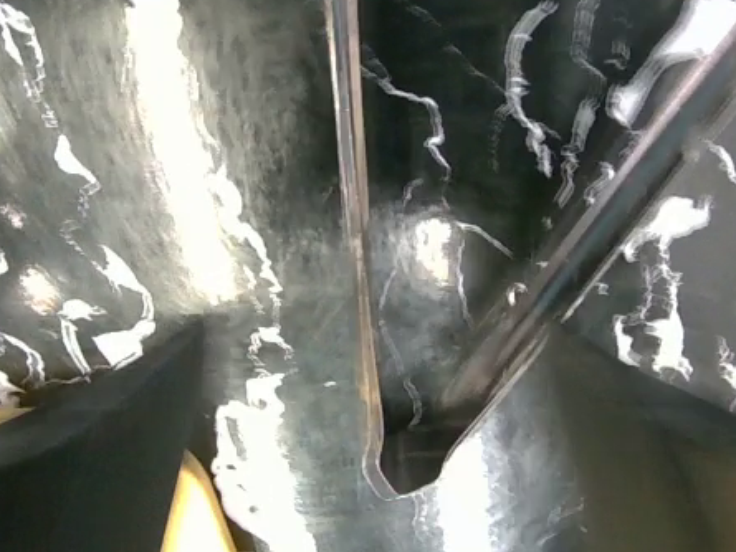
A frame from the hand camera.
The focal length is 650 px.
**Question:** What's the z-distance of the point at <207, 536> from the camera?
**Answer:** 9.0 inches

**Question:** How far back from the lens is the point at <298, 184>?
**Answer:** 6.5 inches

**Question:** i need the depth for the point at <310, 131>
**Answer:** 6.2 inches

